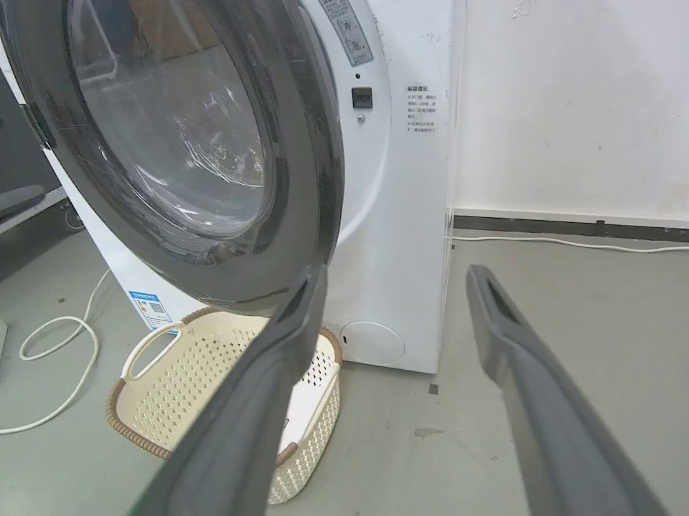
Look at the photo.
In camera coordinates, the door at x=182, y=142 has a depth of 53.5 cm.
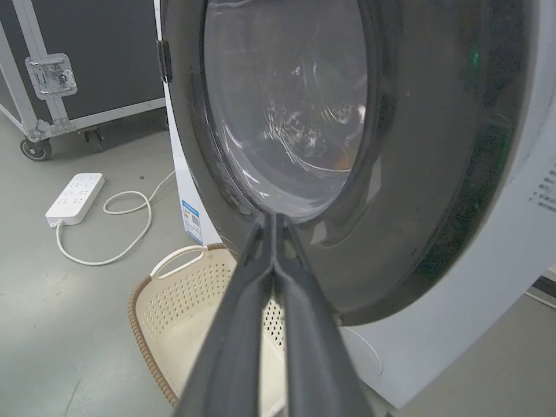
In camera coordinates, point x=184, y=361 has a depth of 53.1 cm.
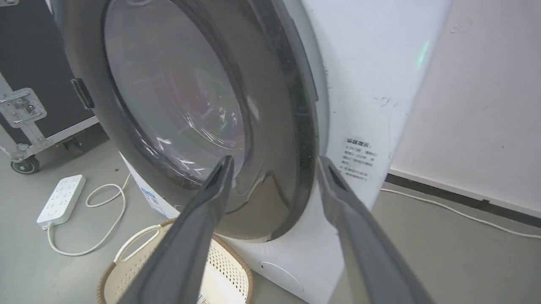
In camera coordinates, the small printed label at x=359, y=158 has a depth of 20.7 cm.
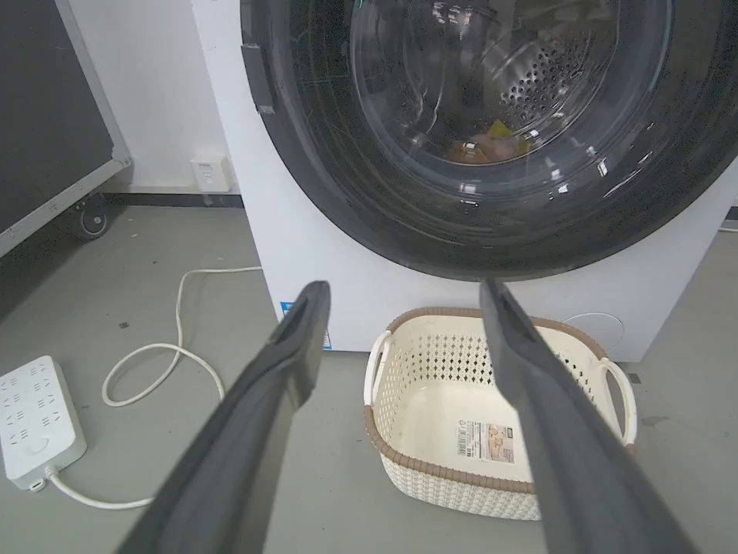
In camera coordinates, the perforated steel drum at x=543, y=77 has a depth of 37.9 cm.
